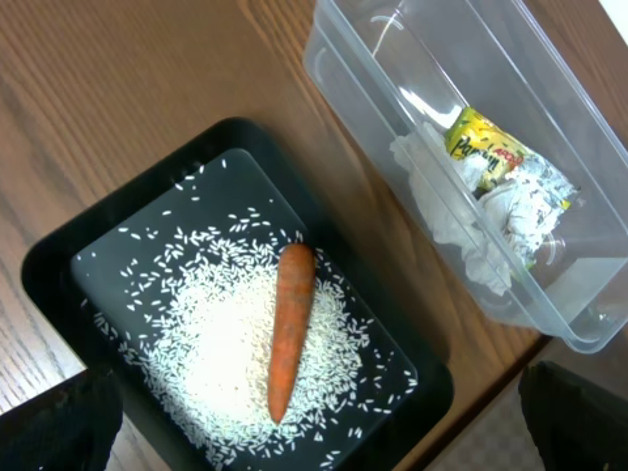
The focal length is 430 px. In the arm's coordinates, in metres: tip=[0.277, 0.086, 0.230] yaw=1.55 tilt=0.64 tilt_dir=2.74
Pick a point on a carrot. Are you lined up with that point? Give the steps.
Carrot: at (296, 266)
Spot straight below the gripper: (233, 319)
Offset right in the image ≈ 0.041 m
Offset up in the image ≈ 0.039 m
Image right, in the arm's axes = (cos(yaw), sin(yaw)) = (cos(1.55), sin(1.55)) = (0.021, 1.000)
Image up, in the arm's axes = (-sin(yaw), cos(yaw)) = (-1.000, 0.021)
Move = offset right * image right + offset up * image up = 0.041 * (0.021, 1.000) + 0.039 * (-1.000, 0.021) = (-0.038, 0.042) m
Target = tip + move = (0.277, 0.086) + (-0.038, 0.042) = (0.239, 0.128) m
Distance to move = sqrt((-0.038)^2 + 0.042^2) = 0.057 m
Lined up (within 0.02 m)? 0.057 >= 0.02, so no
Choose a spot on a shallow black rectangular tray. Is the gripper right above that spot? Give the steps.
Shallow black rectangular tray: at (55, 292)
Spot straight below the gripper: (233, 319)
Offset right in the image ≈ -0.121 m
Offset up in the image ≈ 0.018 m
Image right, in the arm's axes = (cos(yaw), sin(yaw)) = (cos(1.55), sin(1.55)) = (0.021, 1.000)
Image up, in the arm's axes = (-sin(yaw), cos(yaw)) = (-1.000, 0.021)
Move = offset right * image right + offset up * image up = -0.121 * (0.021, 1.000) + 0.018 * (-1.000, 0.021) = (-0.021, -0.121) m
Target = tip + move = (0.277, 0.086) + (-0.021, -0.121) = (0.256, -0.035) m
Distance to move = sqrt((-0.021)^2 + (-0.121)^2) = 0.123 m
Lined up (within 0.02 m)? 0.123 >= 0.02, so no
